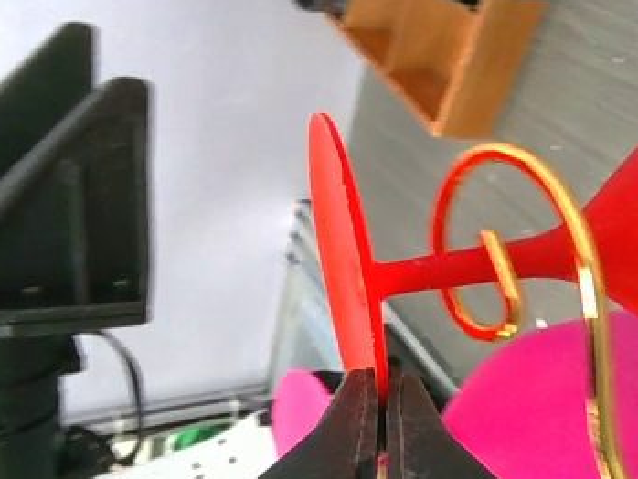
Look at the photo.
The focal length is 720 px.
<question>Distance, the point at <552, 81> to the point at <94, 275>?
[a] 14 in [b] 30 in</question>
<answer>a</answer>
<question>Distance, the point at <525, 130> to the point at <141, 39>?
[a] 92 in [b] 27 in [c] 14 in [d] 50 in</question>
<answer>c</answer>
<question>Distance, the point at <139, 110> to the point at <518, 476>?
[a] 7 in [b] 1 in [c] 2 in [d] 4 in</question>
<answer>a</answer>
